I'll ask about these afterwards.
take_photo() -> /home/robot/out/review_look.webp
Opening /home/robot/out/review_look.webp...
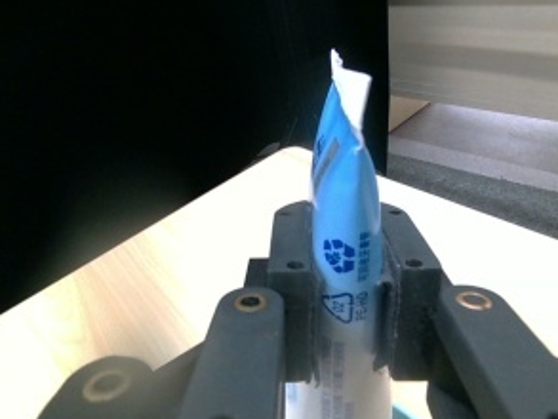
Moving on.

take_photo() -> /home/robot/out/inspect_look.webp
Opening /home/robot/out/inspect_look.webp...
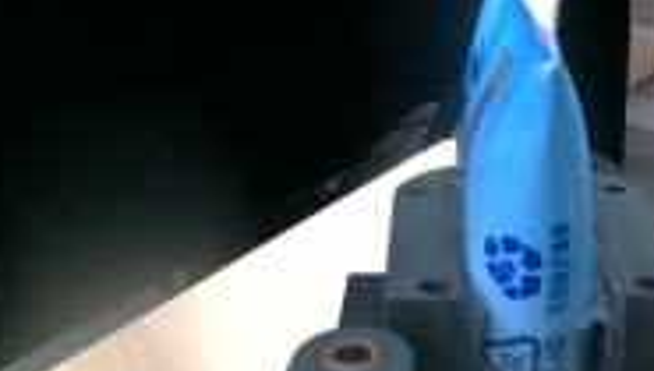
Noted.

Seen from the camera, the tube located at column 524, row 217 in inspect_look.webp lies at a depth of 7.6 centimeters.
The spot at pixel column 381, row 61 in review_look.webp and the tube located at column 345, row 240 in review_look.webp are 134.5 centimeters apart.
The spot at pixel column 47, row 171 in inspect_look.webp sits 109.6 centimeters from the camera.
